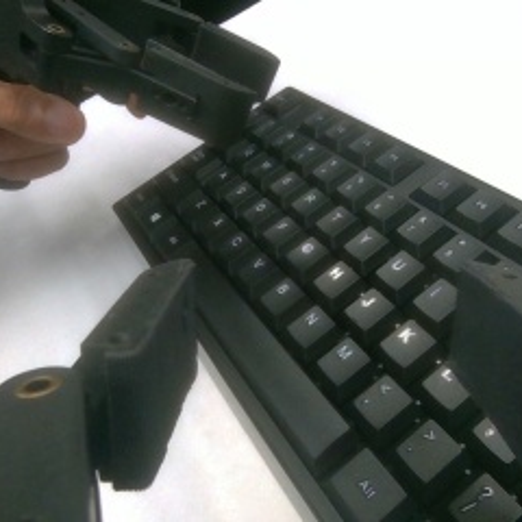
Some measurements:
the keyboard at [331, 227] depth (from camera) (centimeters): 20
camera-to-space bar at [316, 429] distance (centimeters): 14
